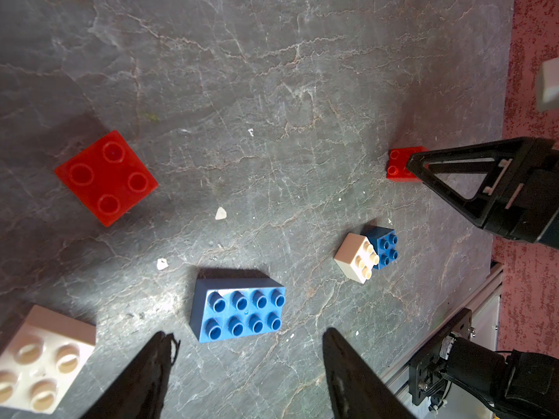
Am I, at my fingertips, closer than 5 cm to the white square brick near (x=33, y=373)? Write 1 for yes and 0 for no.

0

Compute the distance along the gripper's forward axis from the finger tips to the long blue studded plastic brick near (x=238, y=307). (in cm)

Roughly 4.8 cm.

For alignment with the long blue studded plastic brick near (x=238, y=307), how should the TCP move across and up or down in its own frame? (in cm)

The sideways and vertical offset from the gripper's axis to the long blue studded plastic brick near (x=238, y=307) is 0.5 cm left and 3.5 cm down.

